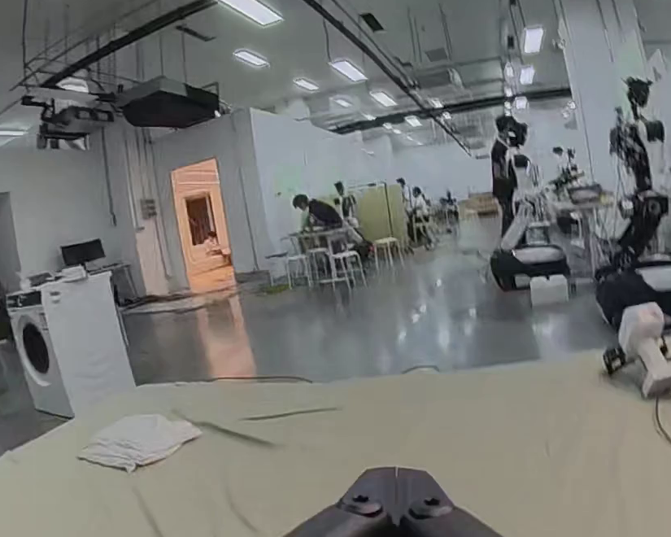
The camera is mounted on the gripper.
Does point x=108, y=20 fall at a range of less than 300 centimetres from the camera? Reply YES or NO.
NO
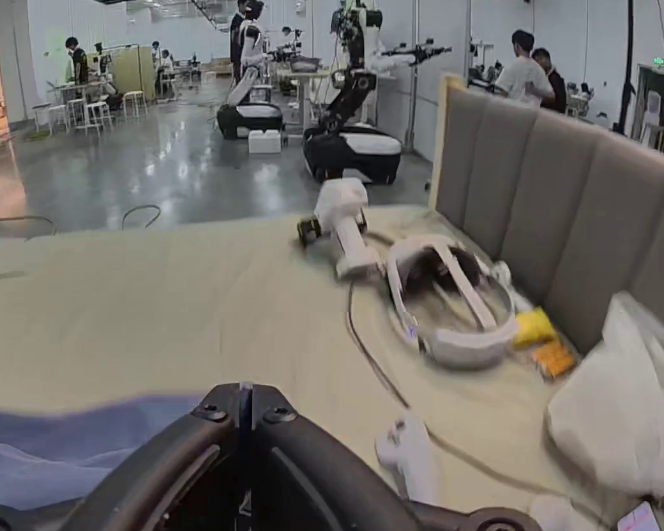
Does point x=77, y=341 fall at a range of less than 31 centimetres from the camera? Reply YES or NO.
NO
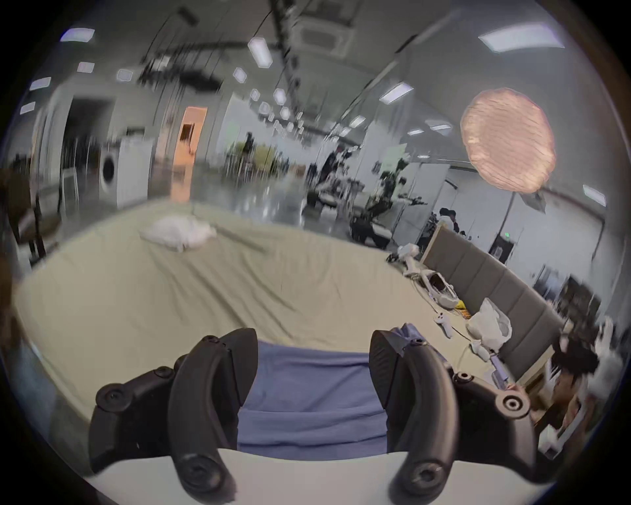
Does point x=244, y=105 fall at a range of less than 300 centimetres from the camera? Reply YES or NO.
NO
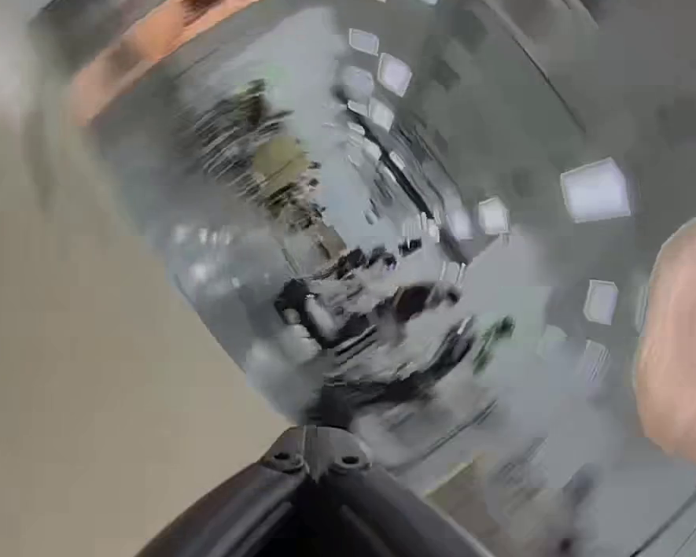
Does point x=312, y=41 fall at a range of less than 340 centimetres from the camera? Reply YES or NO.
NO
